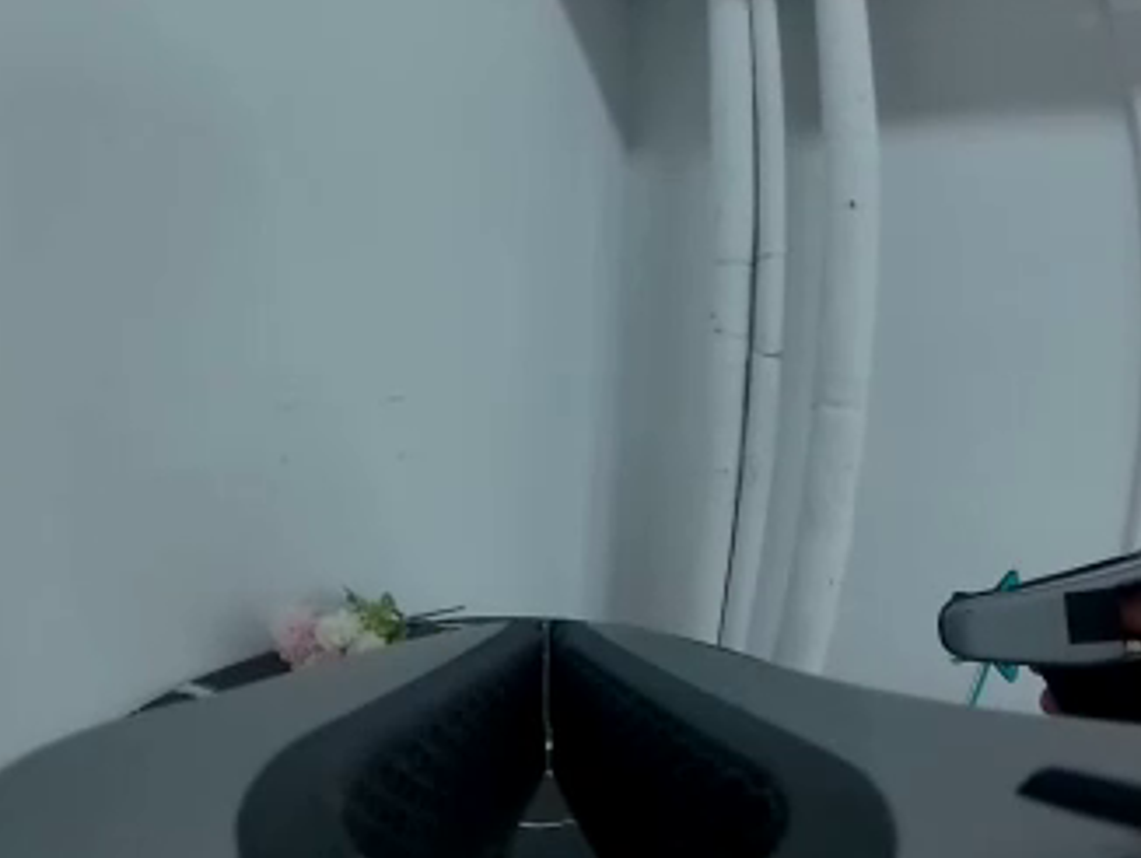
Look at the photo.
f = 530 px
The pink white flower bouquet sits 51 cm from the camera.
